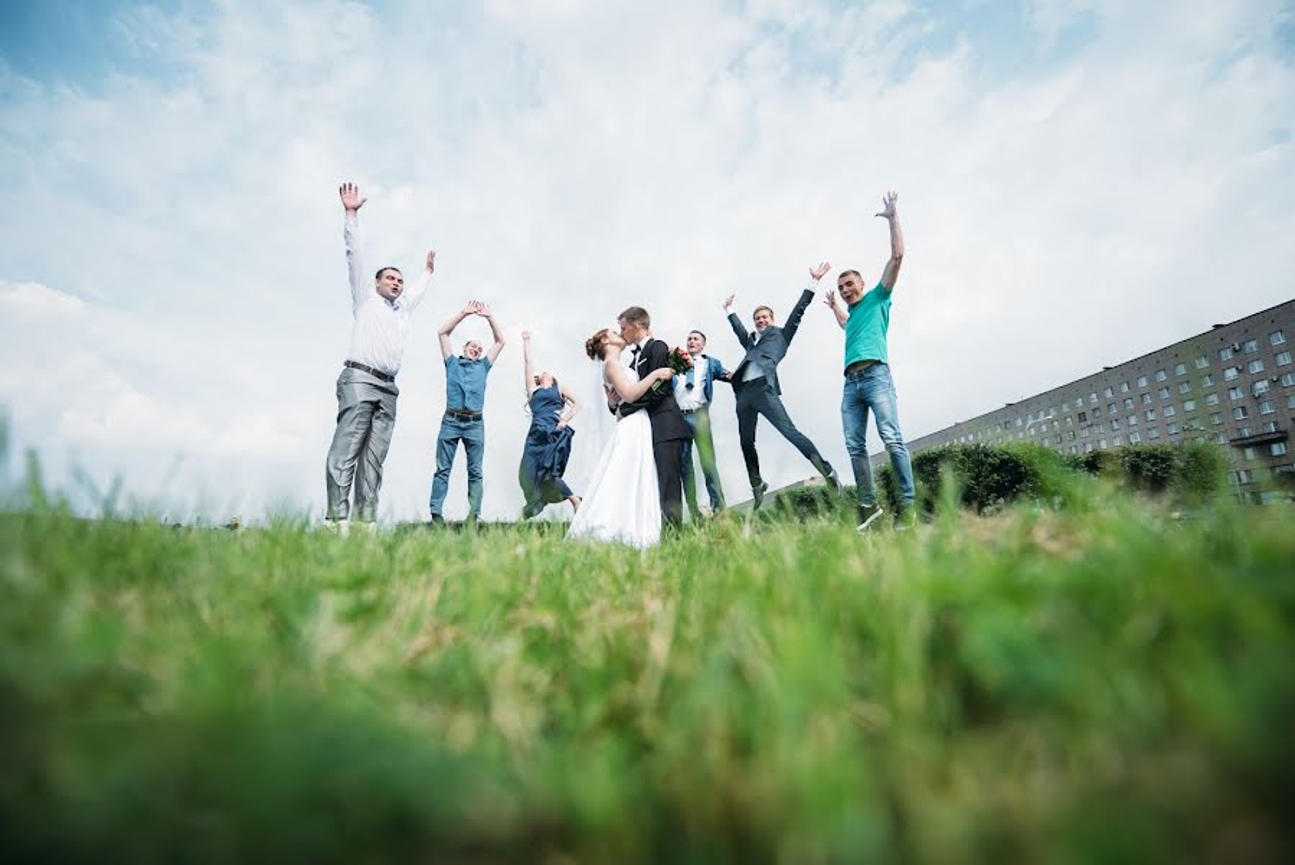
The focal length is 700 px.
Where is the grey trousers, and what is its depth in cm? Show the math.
Position in the image: (359, 443)
Endpoints: (346, 518), (368, 374)
Span in pixels = sqrt((368 - 346)^2 + (518 - 374)^2) = 146 px
Physical span: about 101.6 cm
Distance = focal length * physical span / span in pixels = 700 * 101.6 / 146 = 487.1 cm
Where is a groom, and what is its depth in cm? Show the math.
Position in the image: (657, 408)
Endpoints: (637, 307), (680, 524)
Span in pixels = sqrt((680 - 637)^2 + (524 - 307)^2) = 221 px
Physical span: about 149.4 cm
Distance = focal length * physical span / span in pixels = 700 * 149.4 / 221 = 473.2 cm
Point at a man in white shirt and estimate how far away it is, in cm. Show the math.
Position in the image: (369, 374)
Endpoints: (355, 518), (357, 189)
Span in pixels = sqrt((357 - 355)^2 + (518 - 189)^2) = 329 px
Physical span: about 231.6 cm
Distance = focal length * physical span / span in pixels = 700 * 231.6 / 329 = 492.8 cm
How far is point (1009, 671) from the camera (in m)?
1.500
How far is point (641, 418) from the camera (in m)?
4.863
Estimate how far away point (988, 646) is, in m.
1.511
